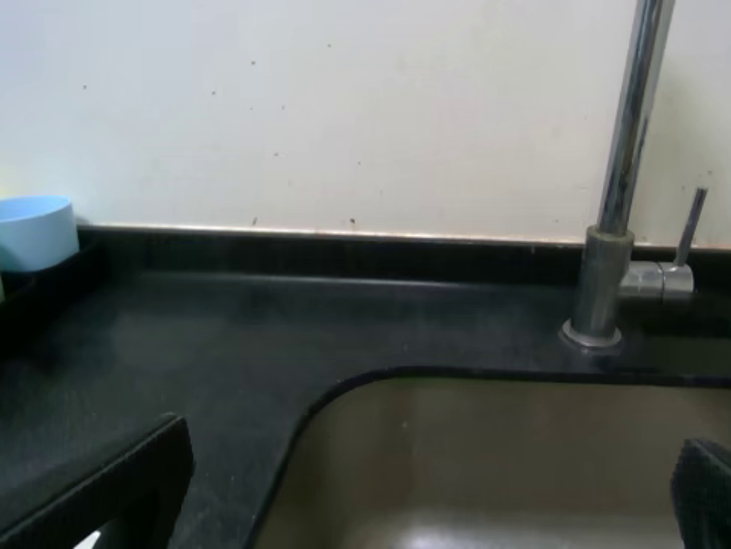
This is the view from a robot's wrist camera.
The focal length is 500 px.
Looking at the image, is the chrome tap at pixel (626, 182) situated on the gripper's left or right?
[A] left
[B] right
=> [B]
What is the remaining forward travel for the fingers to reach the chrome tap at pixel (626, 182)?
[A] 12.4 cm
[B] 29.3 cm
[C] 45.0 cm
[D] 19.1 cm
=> [B]
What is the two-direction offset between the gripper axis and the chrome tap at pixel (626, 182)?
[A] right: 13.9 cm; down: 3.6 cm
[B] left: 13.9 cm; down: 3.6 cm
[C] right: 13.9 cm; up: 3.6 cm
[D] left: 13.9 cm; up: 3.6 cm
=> [A]
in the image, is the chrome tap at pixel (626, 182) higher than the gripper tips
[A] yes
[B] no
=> [A]
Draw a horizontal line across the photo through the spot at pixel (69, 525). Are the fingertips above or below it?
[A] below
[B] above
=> [B]
